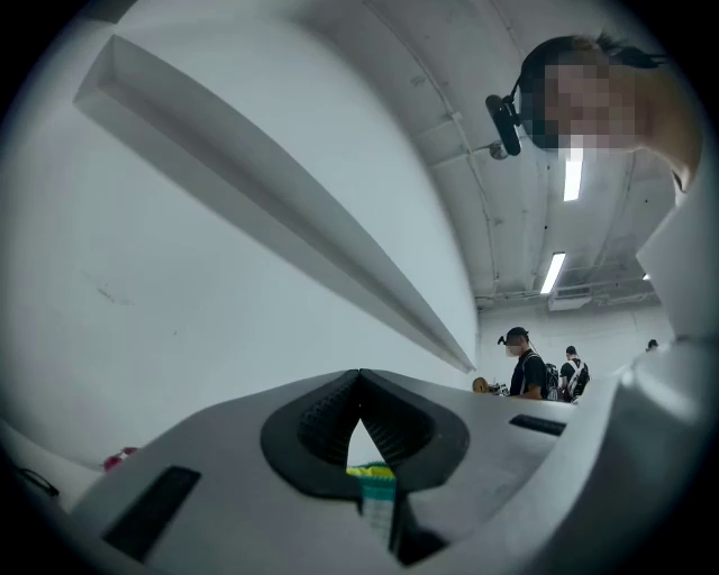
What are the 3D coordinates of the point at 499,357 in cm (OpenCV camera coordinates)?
(343.3, 170.4, 325.0)

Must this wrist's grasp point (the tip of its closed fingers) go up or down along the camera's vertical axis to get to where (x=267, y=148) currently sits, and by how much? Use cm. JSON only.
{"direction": "up", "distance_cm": 38.1}

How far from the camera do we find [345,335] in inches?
24.29

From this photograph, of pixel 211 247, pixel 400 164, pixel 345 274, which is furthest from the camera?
pixel 400 164

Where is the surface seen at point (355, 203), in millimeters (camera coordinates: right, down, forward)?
(-7, -251, 476)

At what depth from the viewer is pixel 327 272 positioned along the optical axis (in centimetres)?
58.7

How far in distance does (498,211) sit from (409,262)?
2.18 meters

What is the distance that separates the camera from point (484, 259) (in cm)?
254.5

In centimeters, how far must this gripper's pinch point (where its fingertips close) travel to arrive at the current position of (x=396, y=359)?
85.9

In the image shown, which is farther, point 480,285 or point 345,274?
point 480,285

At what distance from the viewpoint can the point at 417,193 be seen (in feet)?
3.29

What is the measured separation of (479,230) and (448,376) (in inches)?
80.60

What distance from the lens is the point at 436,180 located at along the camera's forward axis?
66.75 inches

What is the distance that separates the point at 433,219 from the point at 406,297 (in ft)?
2.48

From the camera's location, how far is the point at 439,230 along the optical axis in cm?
132.6

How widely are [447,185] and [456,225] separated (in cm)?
65.0

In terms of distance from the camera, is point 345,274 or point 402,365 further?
point 402,365

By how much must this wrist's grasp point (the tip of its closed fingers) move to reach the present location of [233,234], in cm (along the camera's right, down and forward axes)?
(-32.2, -18.9, 25.3)

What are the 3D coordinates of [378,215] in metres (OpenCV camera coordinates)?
(0.071, -0.255, 0.567)

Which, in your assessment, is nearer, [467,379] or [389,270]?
[389,270]

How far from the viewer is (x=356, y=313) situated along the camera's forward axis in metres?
0.68

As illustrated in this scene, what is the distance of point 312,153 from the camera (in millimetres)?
370

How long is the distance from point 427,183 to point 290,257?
1.45 meters

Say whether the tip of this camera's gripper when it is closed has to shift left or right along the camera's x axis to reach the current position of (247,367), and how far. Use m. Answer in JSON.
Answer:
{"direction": "left", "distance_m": 0.280}

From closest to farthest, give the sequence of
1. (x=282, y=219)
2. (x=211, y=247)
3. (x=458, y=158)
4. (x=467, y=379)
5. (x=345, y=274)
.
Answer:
(x=211, y=247), (x=282, y=219), (x=345, y=274), (x=458, y=158), (x=467, y=379)

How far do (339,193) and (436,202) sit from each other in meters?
1.43

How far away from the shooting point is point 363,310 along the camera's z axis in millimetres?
710
